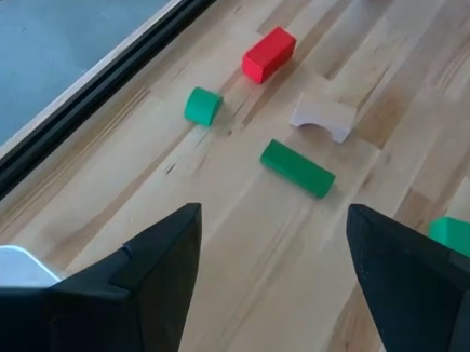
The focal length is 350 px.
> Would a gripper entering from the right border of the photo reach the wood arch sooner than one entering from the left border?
Yes
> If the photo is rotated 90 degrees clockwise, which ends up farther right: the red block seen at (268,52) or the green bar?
The red block
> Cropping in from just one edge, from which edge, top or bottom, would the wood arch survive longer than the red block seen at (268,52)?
Top
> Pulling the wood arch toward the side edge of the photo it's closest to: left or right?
Right
